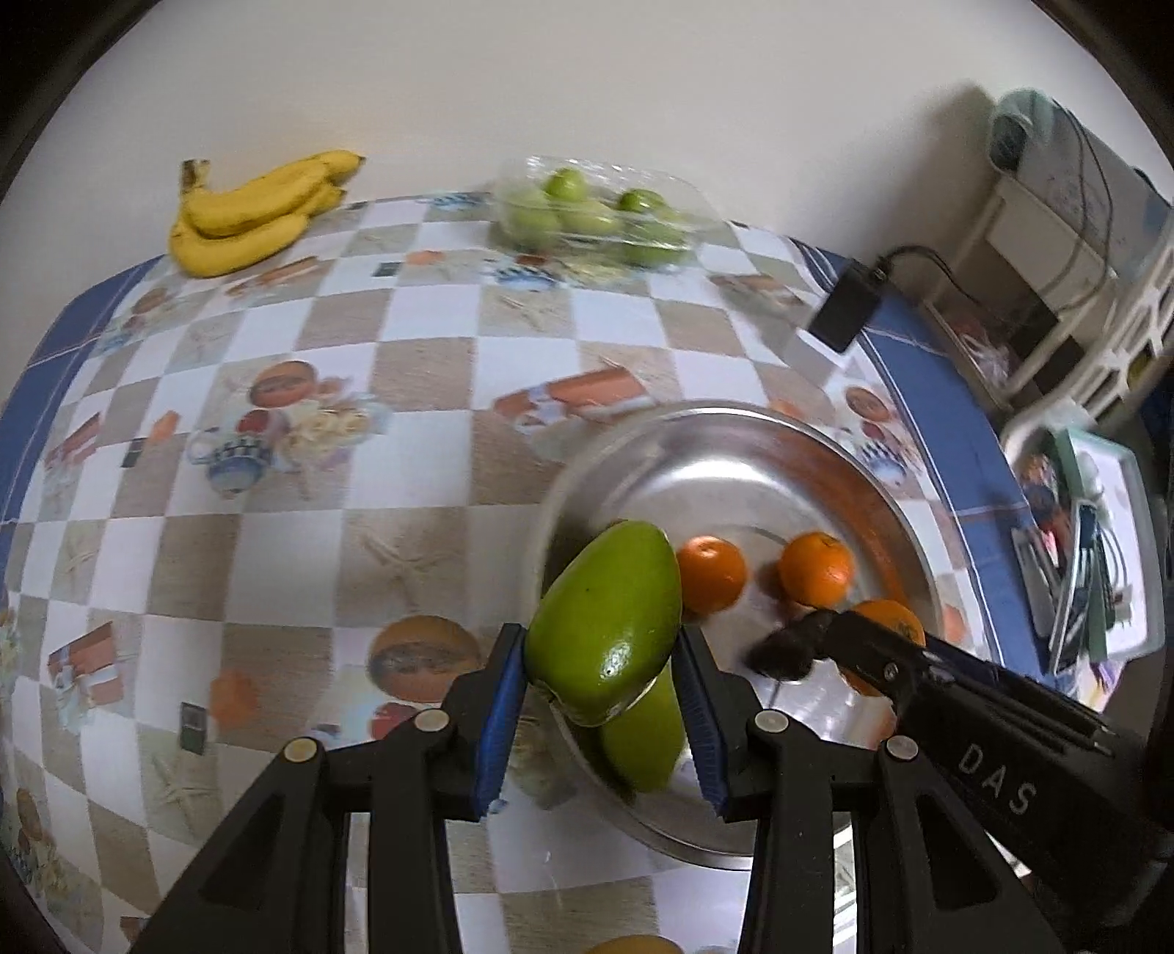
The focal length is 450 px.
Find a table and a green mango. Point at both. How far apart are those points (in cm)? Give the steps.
Table: pixel (412, 353), depth ≈ 25.9 cm
Green mango: pixel (604, 621), depth ≈ 10.4 cm
Difference in the image plane ≈ 17.6 cm
Depth difference = 25.9 - 10.4 = 15.5 cm
Straight-line distance = √(difference in the image plane² + depth difference²) = √(17.6² + 15.5²) = 23.5 cm
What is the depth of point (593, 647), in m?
0.101
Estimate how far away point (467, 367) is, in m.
0.261
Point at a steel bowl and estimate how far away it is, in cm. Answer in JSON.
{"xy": [742, 434], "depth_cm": 24.6}
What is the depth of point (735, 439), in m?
0.247
